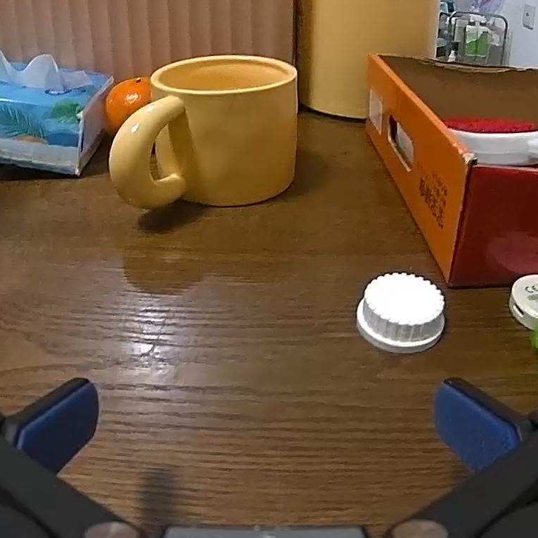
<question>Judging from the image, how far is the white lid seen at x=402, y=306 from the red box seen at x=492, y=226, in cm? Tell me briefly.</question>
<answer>About 6.3 cm apart.</answer>
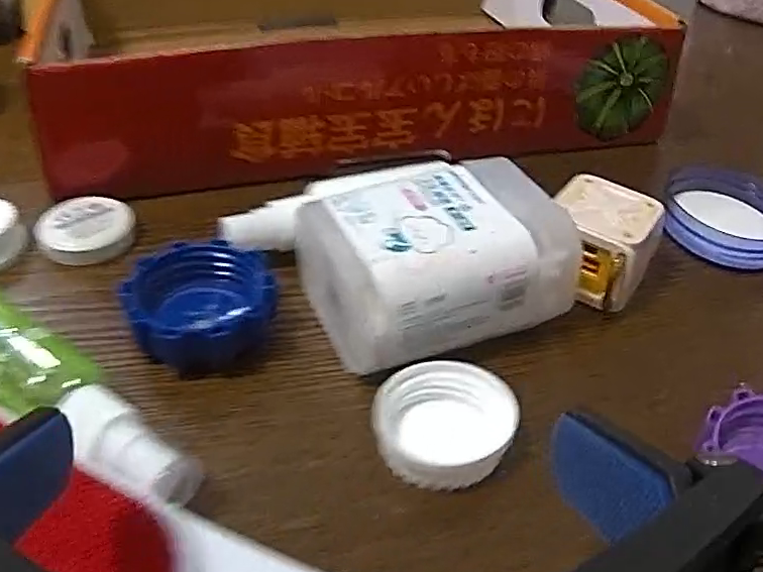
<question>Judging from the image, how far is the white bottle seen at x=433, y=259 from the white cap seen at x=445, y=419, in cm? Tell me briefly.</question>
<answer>About 5.0 cm apart.</answer>
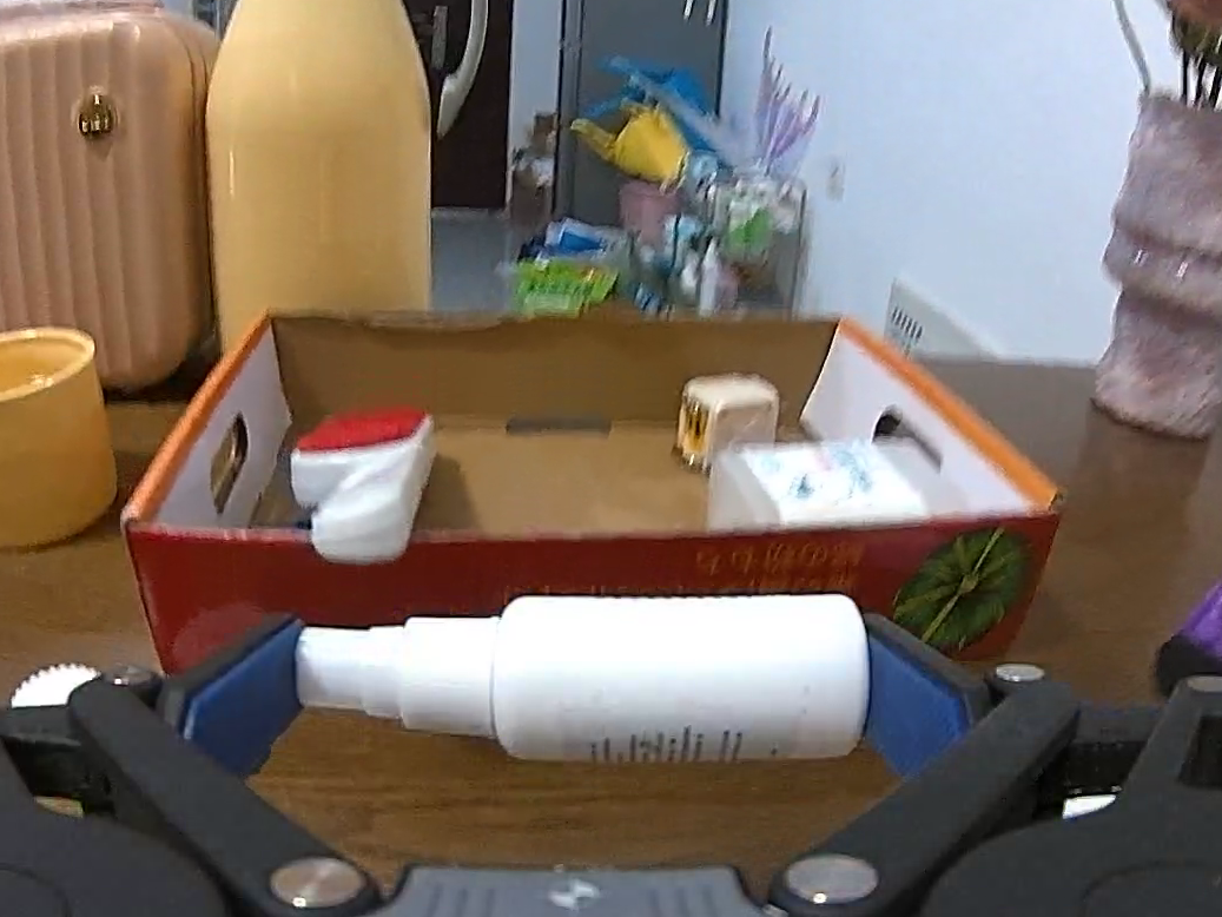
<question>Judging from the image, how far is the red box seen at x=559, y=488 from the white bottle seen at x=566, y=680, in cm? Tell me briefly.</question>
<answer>About 31.7 cm apart.</answer>
